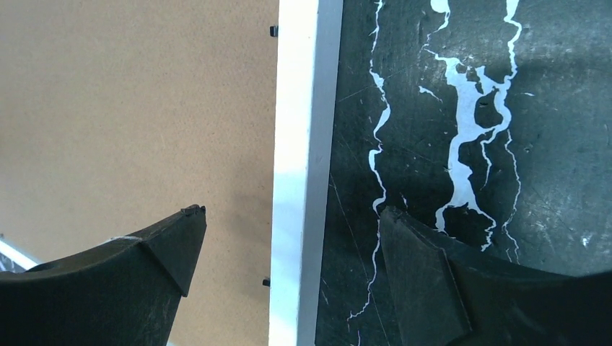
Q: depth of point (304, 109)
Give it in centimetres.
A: 13.5 centimetres.
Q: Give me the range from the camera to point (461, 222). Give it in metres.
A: 0.137 metres.
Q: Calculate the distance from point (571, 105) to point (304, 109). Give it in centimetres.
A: 9.8 centimetres.
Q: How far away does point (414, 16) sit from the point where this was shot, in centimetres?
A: 12.8 centimetres.
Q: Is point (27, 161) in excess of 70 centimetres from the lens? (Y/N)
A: N.
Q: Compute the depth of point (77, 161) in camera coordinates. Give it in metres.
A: 0.249 metres.
